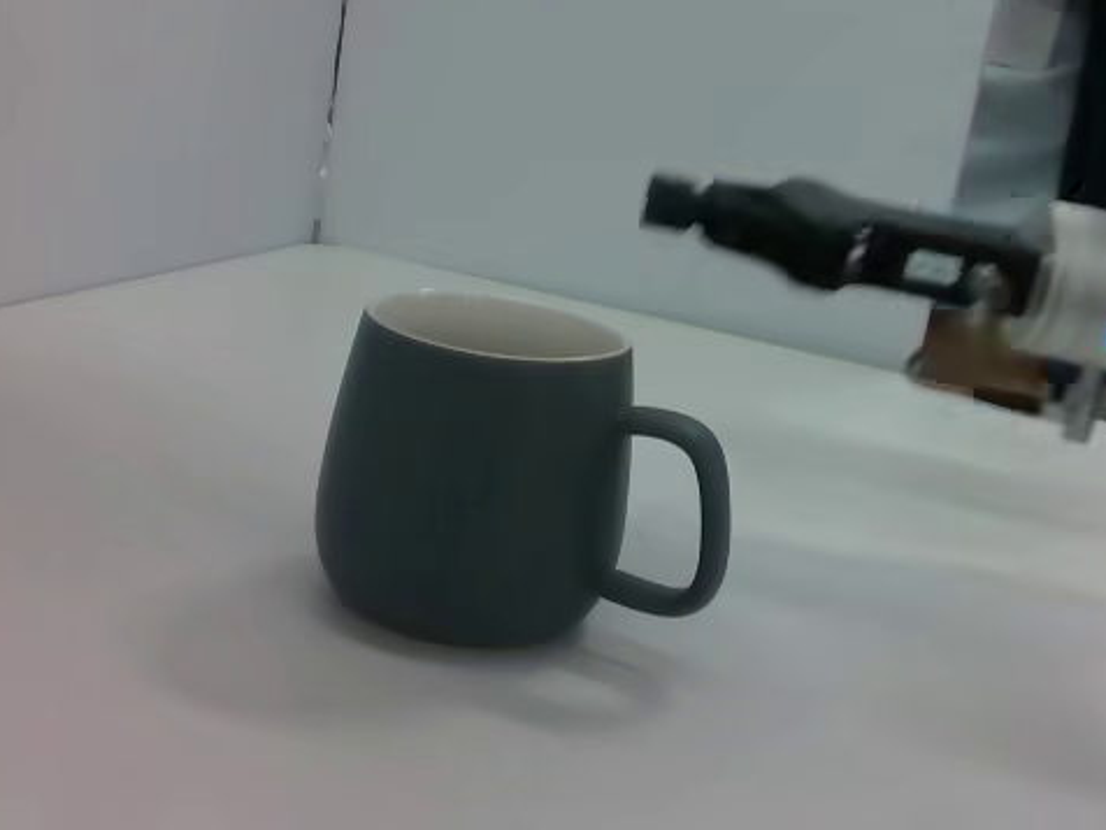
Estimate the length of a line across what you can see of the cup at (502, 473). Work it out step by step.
True span ≈ 11.7 cm
Endpoints: (327, 459), (727, 493)
Span in pixels = sqrt((727 - 327)^2 + (493 - 459)^2) = 401 px
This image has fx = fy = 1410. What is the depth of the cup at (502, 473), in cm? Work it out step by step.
Depth = focal length * true span / span in pixels = 1410 * 11.7 / 401 = 41.1 cm
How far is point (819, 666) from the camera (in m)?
0.424
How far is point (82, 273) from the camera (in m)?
0.723
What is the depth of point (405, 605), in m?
0.401
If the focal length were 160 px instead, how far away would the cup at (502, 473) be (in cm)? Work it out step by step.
Depth = focal length * true span / span in pixels = 160 * 11.7 / 401 = 4.7 cm
